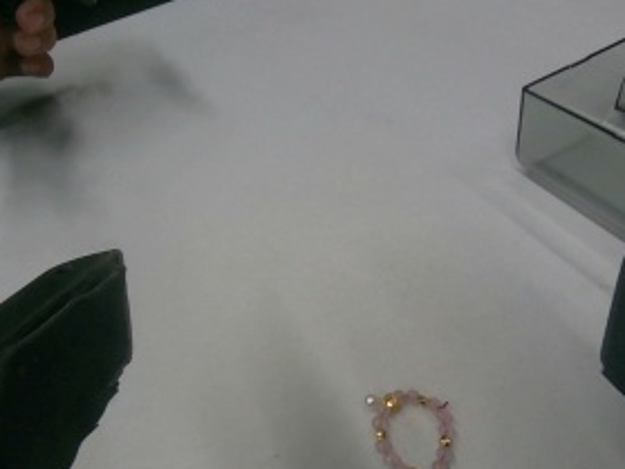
If I'm looking through this camera, how far away is the surface at <473, 429>? (in centimeters)
15.0
Which one is closer up, the surface at <545, 106> or the surface at <375, 434>?
surface at <375, 434>
In this picture, how far from the camera is the surface at <28, 25>? (in centimeters)
29.3
Quick one: depth of the surface at <502, 265>? (in centimeters)
19.1
Need depth of the surface at <182, 99> from the camera. (in centimeters)
33.1
